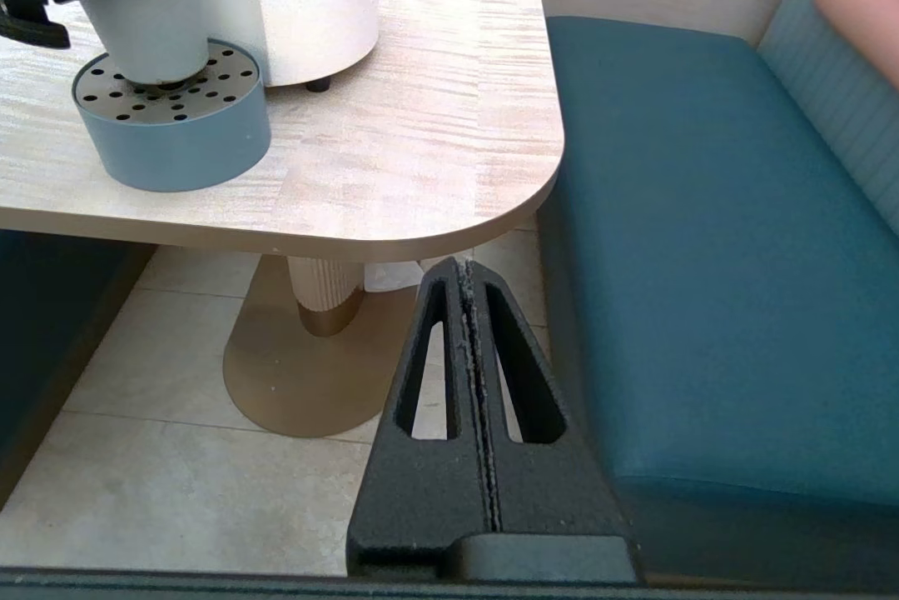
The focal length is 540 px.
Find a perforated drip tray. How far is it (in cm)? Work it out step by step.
Pixel: (115, 98)
Opposite edges: (75, 96), (258, 73)
Size in the image = sqrt((258 - 75)**2 + (96 - 73)**2) = 184 px
Real size ~ 11.5 cm
Depth = focal length * real size / size in the image = 540 * 11.5 / 184 = 33.8 cm
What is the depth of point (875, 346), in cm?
64.8
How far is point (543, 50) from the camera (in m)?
0.464
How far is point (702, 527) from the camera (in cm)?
61.7
